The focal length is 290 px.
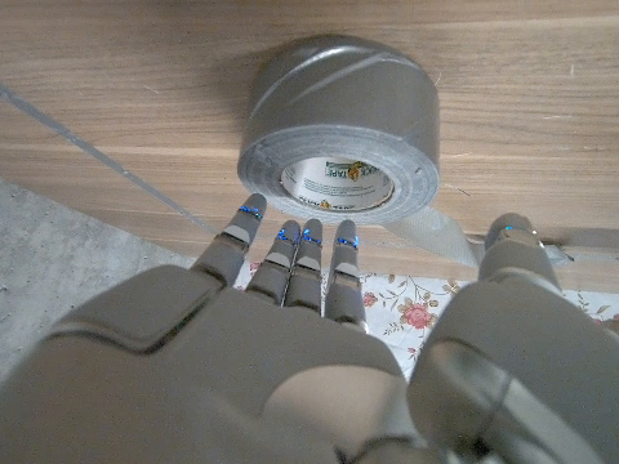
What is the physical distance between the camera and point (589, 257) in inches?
16.33

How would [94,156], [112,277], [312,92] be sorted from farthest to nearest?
[112,277], [94,156], [312,92]

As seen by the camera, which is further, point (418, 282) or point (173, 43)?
point (418, 282)

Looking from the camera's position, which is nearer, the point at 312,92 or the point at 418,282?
the point at 312,92

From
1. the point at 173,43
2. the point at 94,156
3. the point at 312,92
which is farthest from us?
the point at 94,156

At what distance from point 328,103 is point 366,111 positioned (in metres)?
0.02

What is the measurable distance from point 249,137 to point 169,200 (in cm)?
29.6

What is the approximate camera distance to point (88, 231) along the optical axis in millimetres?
550

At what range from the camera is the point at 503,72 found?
15.7 centimetres

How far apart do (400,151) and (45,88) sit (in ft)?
0.85

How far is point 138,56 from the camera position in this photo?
0.18 metres

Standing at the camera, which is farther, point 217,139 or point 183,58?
point 217,139

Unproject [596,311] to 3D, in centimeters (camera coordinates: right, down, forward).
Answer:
(64.6, 16.5, 61.6)

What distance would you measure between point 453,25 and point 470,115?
67mm

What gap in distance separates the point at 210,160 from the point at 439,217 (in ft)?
0.86

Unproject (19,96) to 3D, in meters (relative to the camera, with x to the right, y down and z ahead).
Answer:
(-0.226, -0.098, 0.237)

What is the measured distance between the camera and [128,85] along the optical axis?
209 millimetres

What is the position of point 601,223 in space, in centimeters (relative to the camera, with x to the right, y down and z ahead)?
(32.8, -0.8, 31.0)

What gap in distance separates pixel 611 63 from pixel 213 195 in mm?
364

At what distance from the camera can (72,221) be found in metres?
0.52

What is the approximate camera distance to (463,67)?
6.23 inches

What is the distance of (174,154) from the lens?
0.950ft

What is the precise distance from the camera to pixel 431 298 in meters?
0.69
